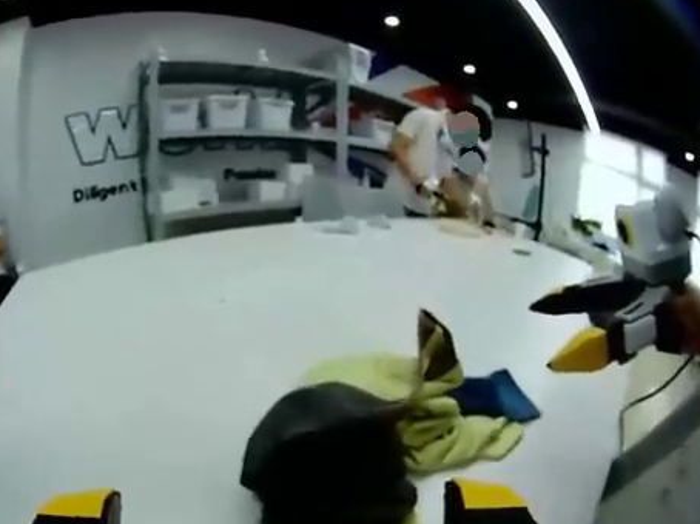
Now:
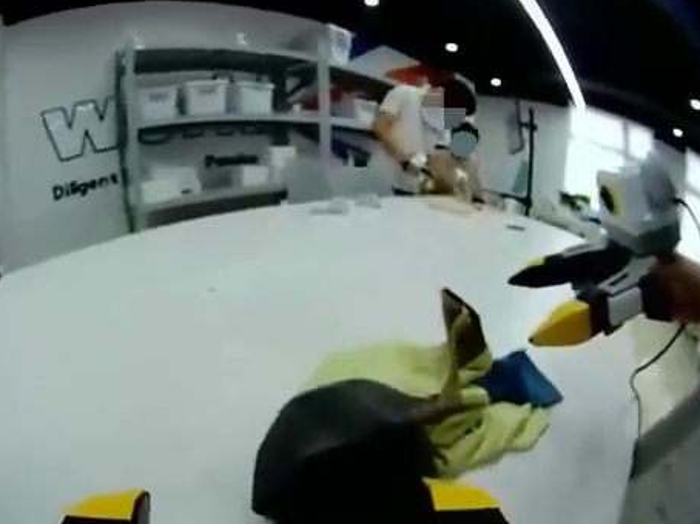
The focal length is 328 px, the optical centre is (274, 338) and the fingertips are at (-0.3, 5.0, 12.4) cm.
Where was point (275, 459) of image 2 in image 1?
[264, 443]
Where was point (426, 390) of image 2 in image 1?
[395, 394]
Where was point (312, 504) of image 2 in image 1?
[290, 482]
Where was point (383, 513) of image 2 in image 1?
[351, 497]
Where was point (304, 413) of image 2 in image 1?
[289, 406]
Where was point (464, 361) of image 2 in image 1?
[438, 374]
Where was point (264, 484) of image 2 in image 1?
[252, 463]
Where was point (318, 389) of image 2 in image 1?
[303, 387]
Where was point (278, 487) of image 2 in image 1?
[263, 465]
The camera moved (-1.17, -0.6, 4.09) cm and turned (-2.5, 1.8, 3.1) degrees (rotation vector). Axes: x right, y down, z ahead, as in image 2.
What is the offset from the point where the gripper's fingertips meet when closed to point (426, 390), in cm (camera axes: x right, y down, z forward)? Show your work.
Match in image 1: (395, 394)
Lens distortion: too large to triangulate
Depth: about 18.0 cm
Right of the camera: about 9.1 cm
Down from the camera: about 3.1 cm
Offset = (right, down, depth) - fingertips = (9.1, 3.1, 18.0) - (-0.3, 5.0, 12.4) = (9.4, -1.9, 5.6) cm
If I closed now, would that point be between the fingertips? no
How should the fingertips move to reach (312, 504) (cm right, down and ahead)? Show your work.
Match in image 1: (290, 482)
Lens distortion: too large to triangulate
Depth: about 15.9 cm
Right of the camera: about 2.0 cm
Down from the camera: about 8.9 cm
Offset = (right, down, depth) - fingertips = (2.0, 8.9, 15.9) - (-0.3, 5.0, 12.4) = (2.3, 3.9, 3.5) cm
If I closed now, would that point be between the fingertips? no
